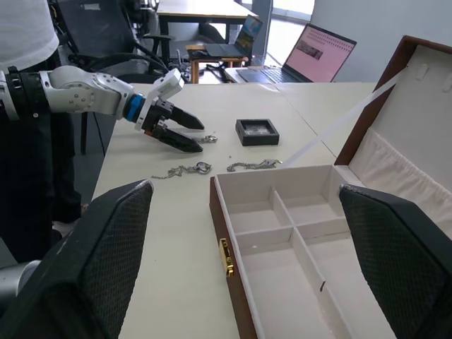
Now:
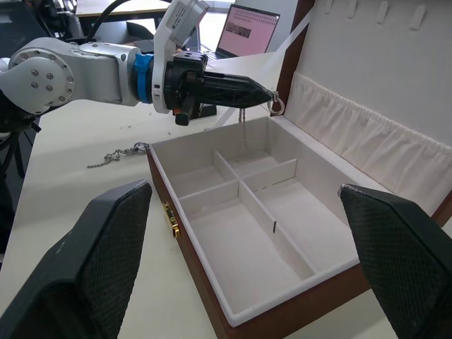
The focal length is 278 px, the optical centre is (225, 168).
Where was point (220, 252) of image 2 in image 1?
[265, 297]
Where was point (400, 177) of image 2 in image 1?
out of view
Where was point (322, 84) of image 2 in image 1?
[397, 148]
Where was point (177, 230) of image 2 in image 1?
[231, 271]
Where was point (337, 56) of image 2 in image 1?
[421, 125]
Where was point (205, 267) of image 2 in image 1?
[256, 321]
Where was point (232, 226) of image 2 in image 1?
[279, 272]
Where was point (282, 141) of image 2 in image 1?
hidden
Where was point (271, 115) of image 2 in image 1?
[335, 164]
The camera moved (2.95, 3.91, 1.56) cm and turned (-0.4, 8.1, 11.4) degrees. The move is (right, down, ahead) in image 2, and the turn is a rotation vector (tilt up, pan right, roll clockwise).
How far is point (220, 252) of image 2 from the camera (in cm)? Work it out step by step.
Same point in image 1: (265, 297)
Lens distortion: small
With the camera's turn undone = (265, 297) rotated by (0.4, -8.1, -11.4) degrees = (250, 286)
Disparity in y = 286 - 252 = 34 px
Pixels from centre = 286 - 168 = 118 px
Depth = (focal length * move down - pixels from centre * move ahead) / disparity = (278 * 3.91 - 118 * 1.56) / 34 = (1086.98 - 184.08) / 34 = 902.9 / 34 = 26.6 cm
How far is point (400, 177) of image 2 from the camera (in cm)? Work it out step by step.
Same point in image 1: out of view, so can't triangulate
Depth ~ 24.8 cm
